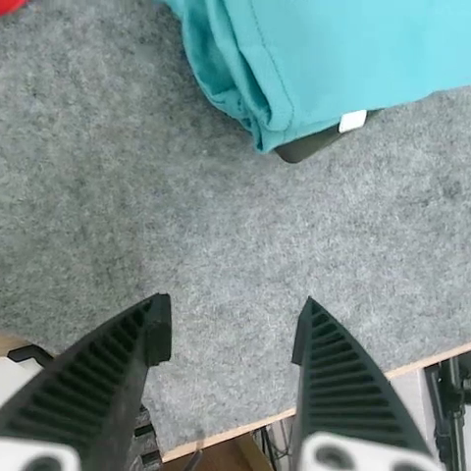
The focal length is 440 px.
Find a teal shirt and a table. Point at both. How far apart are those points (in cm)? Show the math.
Teal shirt: at (338, 50), depth ≈ 19.2 cm
Table: at (25, 196), depth ≈ 21.0 cm
Offset across the image ≈ 15.6 cm
Depth offset = 21.0 − 19.2 = 1.8 cm
Distance = √(offset across the image² + depth offset²) = √(15.6² + 1.8²) = 15.7 cm
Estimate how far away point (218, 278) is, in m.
0.241
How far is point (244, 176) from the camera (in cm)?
23.6
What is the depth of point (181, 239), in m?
0.232
